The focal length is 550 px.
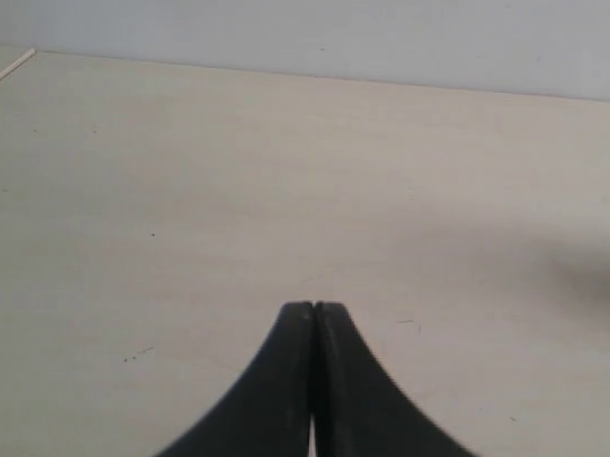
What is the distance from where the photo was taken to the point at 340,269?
40.5 cm

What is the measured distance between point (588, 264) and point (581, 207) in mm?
79

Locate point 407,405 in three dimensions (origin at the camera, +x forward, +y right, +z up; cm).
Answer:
(8.0, 1.5, -2.5)

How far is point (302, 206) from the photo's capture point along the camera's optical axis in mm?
465

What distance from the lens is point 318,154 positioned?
53.5 centimetres

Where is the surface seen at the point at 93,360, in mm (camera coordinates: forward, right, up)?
(336, -126, -78)

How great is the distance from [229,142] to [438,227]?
22.8 centimetres

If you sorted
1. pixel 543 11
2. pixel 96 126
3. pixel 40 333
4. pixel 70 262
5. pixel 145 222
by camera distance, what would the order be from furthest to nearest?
pixel 543 11
pixel 96 126
pixel 145 222
pixel 70 262
pixel 40 333

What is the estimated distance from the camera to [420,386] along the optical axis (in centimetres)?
32.9

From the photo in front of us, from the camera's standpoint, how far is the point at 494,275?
1.334ft

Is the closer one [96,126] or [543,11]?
[96,126]

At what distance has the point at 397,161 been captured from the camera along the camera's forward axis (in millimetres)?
531

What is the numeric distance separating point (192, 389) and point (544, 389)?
20.6 cm

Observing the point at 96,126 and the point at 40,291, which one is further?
the point at 96,126

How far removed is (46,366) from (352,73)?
498mm

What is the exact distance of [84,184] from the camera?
479 millimetres

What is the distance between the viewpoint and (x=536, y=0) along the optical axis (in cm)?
60.5

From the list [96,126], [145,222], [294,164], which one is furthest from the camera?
[96,126]

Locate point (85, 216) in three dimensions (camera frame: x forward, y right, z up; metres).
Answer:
(0.444, -0.175, 0.010)

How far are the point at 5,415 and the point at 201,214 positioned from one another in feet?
0.650

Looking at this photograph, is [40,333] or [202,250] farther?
[202,250]

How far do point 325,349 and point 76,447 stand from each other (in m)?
0.250

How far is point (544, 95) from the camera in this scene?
675 millimetres
